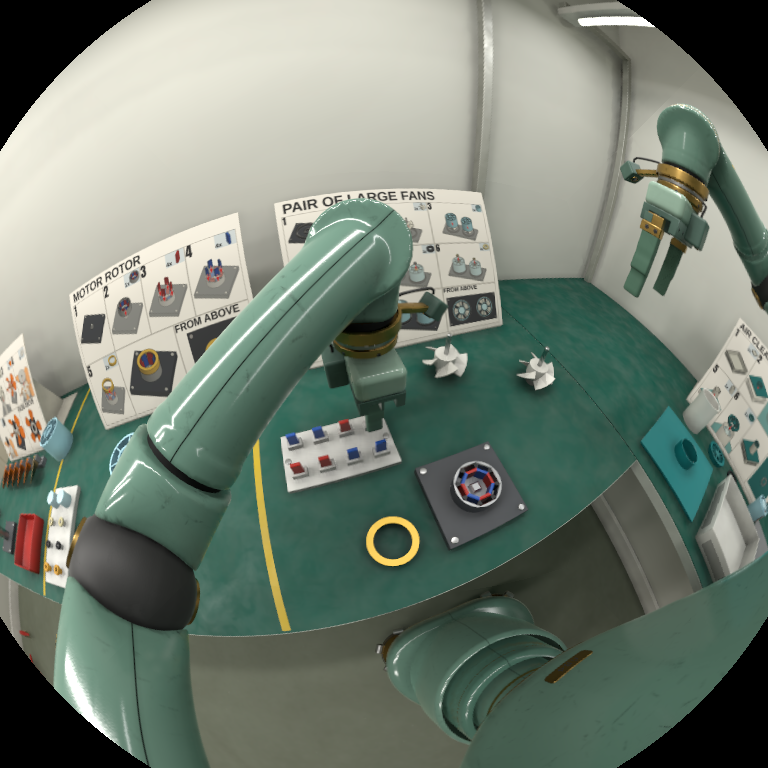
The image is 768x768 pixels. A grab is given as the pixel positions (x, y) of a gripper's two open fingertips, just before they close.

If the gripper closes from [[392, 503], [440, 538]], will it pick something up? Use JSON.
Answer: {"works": false, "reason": "slips"}

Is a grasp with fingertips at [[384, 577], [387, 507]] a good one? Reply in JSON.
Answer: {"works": true}

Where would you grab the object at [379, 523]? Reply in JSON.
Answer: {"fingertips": [[358, 537], [427, 545]]}

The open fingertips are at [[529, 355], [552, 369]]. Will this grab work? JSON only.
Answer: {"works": true}

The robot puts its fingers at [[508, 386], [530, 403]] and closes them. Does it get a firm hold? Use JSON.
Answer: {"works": false, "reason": "misses"}

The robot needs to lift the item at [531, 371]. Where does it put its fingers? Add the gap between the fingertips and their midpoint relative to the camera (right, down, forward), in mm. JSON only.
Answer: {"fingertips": [[521, 396], [555, 385]], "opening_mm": 87, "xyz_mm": [265, 12, 410]}

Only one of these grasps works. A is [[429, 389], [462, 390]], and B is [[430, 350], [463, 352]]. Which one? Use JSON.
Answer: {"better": "B", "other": "misses"}

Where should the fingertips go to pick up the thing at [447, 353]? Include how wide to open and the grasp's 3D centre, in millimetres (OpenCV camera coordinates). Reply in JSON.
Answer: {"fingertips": [[424, 348], [478, 354]], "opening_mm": 87, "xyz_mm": [107, -51, 415]}

